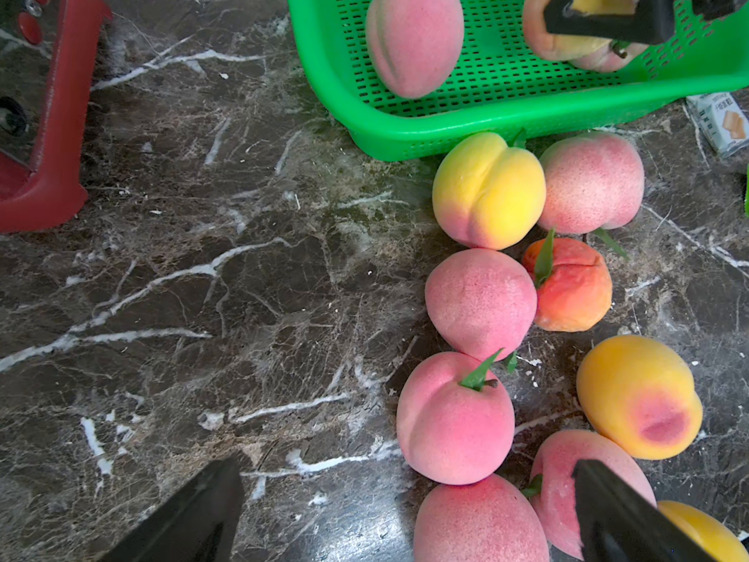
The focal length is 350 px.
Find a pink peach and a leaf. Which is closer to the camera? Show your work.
Pink peach: pixel (478, 543), depth: about 19.8 cm
Leaf: pixel (544, 262), depth: about 25.5 cm
Depths: 19.8 < 25.5
Closer to the camera: pink peach
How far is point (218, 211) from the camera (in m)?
0.271
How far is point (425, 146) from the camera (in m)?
0.268
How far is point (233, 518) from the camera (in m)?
0.093
